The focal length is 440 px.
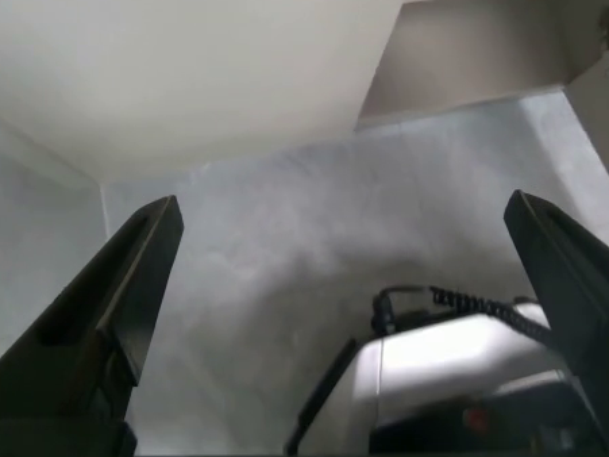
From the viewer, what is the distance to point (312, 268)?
0.757 m

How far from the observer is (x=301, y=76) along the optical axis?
0.482m

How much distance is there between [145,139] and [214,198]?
0.699ft

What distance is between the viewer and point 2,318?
0.457 meters

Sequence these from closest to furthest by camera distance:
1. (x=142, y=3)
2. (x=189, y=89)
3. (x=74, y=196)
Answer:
(x=142, y=3)
(x=189, y=89)
(x=74, y=196)

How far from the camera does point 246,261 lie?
750mm

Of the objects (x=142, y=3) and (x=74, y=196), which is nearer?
(x=142, y=3)

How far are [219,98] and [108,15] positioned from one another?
0.568 feet

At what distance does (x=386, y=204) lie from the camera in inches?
30.44

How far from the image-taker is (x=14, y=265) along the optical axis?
485mm

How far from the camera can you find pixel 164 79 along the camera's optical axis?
425 mm

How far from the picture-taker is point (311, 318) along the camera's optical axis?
0.751 metres

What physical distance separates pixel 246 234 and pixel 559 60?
1.974 feet

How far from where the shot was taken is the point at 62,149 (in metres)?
0.514

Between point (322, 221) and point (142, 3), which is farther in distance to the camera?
point (322, 221)

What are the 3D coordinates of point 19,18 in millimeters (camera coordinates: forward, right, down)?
(310, -199, -147)

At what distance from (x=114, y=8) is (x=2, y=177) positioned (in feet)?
0.876

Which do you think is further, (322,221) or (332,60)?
(322,221)

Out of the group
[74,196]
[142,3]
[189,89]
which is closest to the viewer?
[142,3]

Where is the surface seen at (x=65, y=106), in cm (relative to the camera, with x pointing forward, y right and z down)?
(42.9, -23.1, -11.8)

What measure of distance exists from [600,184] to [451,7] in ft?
1.406

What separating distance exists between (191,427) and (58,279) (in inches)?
13.31

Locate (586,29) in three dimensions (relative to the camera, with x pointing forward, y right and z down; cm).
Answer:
(66.4, 43.6, -30.7)
